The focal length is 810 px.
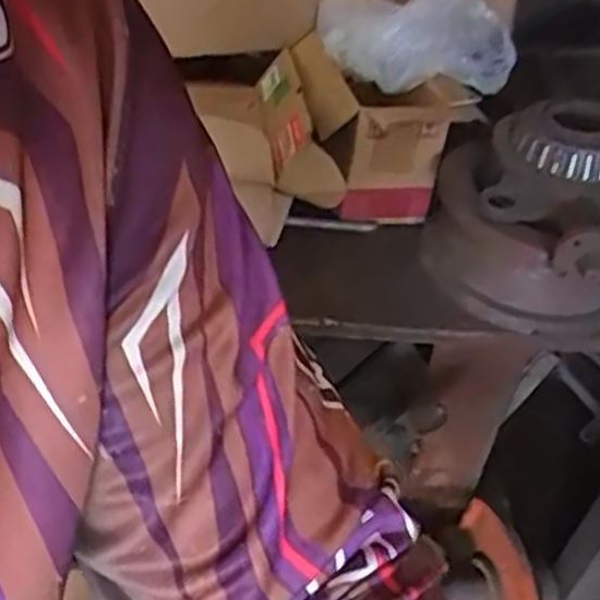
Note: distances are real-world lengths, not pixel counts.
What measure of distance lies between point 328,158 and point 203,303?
571mm

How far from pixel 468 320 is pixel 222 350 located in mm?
623

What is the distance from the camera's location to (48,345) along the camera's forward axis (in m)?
0.20

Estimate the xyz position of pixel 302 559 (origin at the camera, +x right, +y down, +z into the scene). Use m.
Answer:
(0.001, 0.077, 0.243)

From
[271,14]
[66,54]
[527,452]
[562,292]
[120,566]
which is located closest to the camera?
[66,54]

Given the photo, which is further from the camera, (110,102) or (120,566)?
(120,566)

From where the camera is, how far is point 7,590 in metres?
0.22

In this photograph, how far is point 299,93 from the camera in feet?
2.82

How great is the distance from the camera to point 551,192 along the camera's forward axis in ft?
2.41

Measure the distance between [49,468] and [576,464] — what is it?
1.15m

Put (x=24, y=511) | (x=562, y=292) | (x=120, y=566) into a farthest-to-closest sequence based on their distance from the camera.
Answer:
(x=562, y=292) > (x=120, y=566) > (x=24, y=511)

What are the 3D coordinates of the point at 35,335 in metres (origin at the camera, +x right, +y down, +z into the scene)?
(-0.067, 0.009, 0.204)

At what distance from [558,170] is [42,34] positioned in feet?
2.06

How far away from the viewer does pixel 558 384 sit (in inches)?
49.00

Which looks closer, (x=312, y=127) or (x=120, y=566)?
(x=120, y=566)

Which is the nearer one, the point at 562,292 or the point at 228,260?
the point at 228,260

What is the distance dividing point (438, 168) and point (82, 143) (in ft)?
2.27

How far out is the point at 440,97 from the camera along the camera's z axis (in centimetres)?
84.0

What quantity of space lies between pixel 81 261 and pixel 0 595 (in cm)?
9.6

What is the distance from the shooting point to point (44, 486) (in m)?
0.22

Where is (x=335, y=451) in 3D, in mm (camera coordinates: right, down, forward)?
(11, 48, 260)

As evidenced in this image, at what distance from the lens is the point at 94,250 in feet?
0.65

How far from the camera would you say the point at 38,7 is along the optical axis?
0.19 metres
